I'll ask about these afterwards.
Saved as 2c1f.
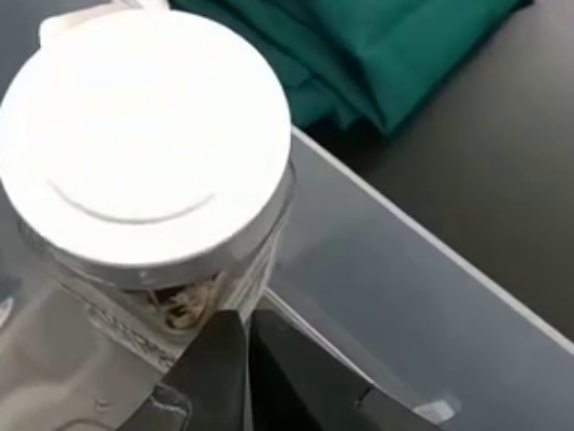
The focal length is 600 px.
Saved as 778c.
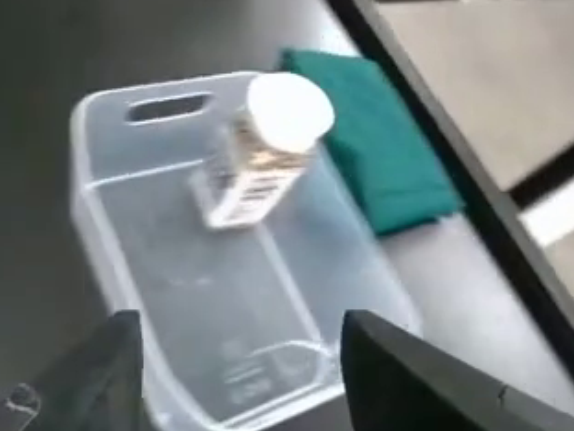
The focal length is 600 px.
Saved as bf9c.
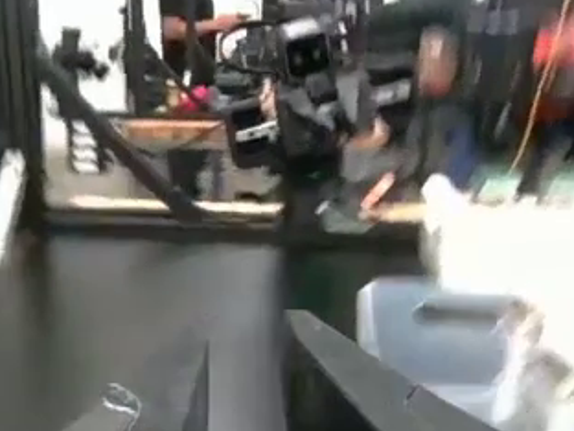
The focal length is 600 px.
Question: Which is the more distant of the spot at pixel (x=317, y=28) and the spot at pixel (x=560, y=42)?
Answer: The spot at pixel (x=560, y=42)

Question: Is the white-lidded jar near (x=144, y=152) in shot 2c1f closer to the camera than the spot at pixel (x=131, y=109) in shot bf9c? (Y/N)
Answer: Y

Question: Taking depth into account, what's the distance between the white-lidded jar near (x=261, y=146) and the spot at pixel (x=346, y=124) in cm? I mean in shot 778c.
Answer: Around 15.0 centimetres

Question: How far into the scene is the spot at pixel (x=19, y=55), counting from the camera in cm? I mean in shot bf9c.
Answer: Around 72.9 centimetres

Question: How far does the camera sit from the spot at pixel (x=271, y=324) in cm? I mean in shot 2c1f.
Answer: Around 9.6 centimetres

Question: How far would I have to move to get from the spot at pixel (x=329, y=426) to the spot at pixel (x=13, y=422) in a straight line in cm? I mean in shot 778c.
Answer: Around 35.9 centimetres

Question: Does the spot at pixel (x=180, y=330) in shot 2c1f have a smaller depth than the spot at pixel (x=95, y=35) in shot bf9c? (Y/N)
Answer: Y

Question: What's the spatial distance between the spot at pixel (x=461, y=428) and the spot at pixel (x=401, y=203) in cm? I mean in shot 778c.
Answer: Around 40.7 centimetres

